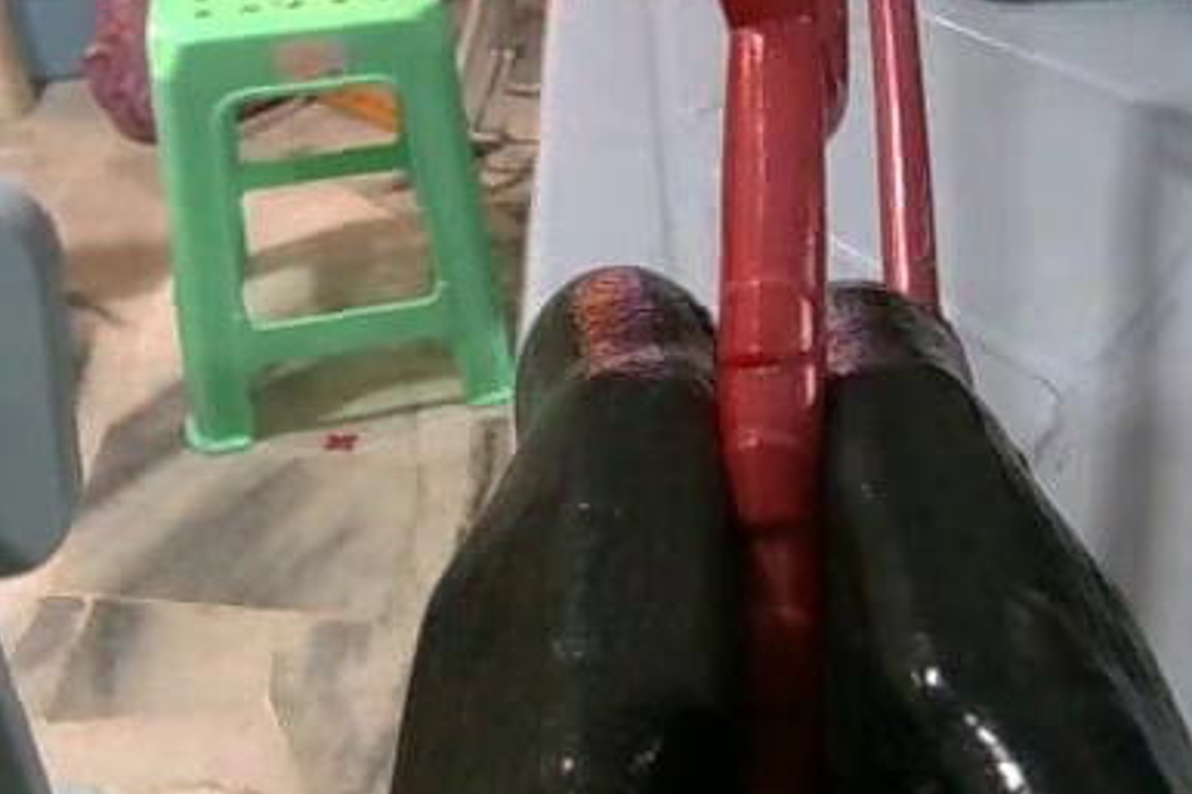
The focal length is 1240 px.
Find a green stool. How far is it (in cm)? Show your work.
Location: (257, 1)
Endpoints: (167, 196), (474, 163)
Span in the image = sqrt((474 - 167)**2 + (196 - 163)**2) = 309 px
Physical span ~ 26.8 cm
Depth = focal length * physical span / span in the image = 1240 * 26.8 / 309 = 107.5 cm
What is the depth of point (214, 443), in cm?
121.6
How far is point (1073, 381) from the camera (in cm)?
22.5
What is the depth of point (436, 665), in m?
0.063
